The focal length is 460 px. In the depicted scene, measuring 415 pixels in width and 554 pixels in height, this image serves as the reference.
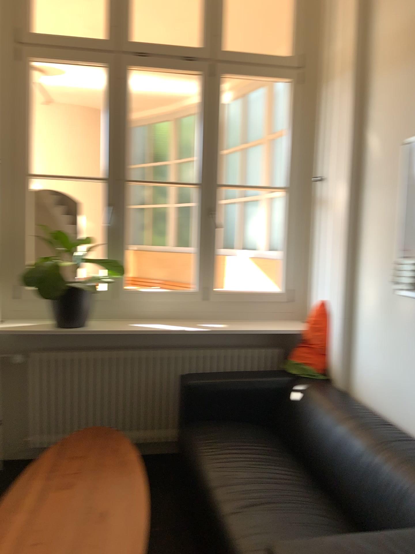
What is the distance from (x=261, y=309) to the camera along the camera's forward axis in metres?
3.26

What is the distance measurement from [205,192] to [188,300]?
2.44 feet

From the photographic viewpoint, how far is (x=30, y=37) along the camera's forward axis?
113 inches

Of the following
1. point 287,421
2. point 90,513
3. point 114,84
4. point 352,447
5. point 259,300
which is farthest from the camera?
point 259,300

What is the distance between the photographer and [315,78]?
3146 mm

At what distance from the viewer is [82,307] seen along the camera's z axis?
2717 mm

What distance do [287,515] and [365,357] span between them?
1.03 metres

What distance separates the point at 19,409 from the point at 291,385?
1656 millimetres

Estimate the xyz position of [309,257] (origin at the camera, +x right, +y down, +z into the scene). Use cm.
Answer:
(70, -12, 320)

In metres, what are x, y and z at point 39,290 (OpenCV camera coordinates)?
(-0.98, 0.08, 2.65)

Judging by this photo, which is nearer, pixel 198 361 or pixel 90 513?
pixel 90 513

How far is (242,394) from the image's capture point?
2.64 m

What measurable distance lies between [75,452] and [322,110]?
252 cm

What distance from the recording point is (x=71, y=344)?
2926 mm

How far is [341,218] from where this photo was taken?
2686mm

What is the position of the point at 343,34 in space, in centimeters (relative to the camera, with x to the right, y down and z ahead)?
(78, -140, 267)

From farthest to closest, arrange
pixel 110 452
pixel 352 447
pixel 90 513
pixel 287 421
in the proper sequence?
pixel 287 421 → pixel 110 452 → pixel 352 447 → pixel 90 513

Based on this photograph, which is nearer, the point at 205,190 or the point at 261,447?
the point at 261,447

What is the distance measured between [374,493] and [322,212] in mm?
1776

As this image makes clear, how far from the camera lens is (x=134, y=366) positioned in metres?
2.99

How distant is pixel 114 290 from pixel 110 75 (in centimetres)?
139

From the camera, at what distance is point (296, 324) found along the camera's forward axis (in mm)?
3123

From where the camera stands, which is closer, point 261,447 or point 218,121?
point 261,447
